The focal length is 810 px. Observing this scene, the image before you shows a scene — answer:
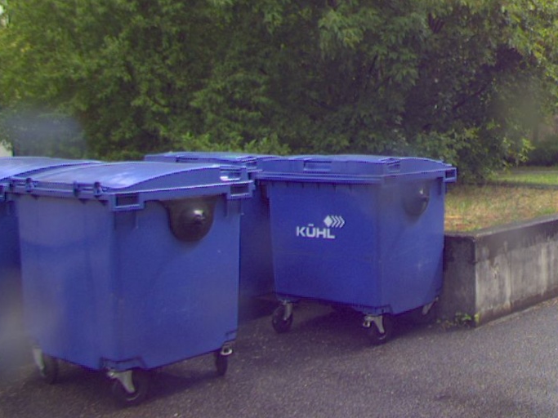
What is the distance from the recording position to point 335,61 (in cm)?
1097

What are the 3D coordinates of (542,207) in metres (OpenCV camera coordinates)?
(2.66, 0.00, 7.91)

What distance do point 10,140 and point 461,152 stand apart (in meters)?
6.50

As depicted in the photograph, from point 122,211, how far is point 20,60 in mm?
6976

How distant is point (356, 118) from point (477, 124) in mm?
1973

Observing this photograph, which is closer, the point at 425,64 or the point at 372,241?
the point at 372,241

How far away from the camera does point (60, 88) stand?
37.2ft

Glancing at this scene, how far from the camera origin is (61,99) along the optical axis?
11.1 m

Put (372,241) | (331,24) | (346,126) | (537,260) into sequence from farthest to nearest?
(346,126) > (331,24) > (537,260) > (372,241)

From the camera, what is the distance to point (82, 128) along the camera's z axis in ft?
38.0

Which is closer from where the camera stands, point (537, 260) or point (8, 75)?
point (537, 260)

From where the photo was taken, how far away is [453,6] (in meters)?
9.77

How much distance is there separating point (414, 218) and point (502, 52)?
607 cm

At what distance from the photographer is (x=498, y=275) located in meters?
6.43

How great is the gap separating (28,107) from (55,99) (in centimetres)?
65

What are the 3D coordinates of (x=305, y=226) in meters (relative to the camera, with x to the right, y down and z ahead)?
(0.22, 0.12, 6.16)

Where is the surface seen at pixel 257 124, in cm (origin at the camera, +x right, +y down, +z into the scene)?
(-24, -105, 1057)

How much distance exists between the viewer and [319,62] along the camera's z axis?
1056cm

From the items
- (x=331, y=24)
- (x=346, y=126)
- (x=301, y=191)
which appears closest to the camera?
(x=301, y=191)

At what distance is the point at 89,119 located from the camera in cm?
1142

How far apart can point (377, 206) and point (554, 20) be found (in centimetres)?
606

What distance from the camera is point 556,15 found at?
10010 millimetres
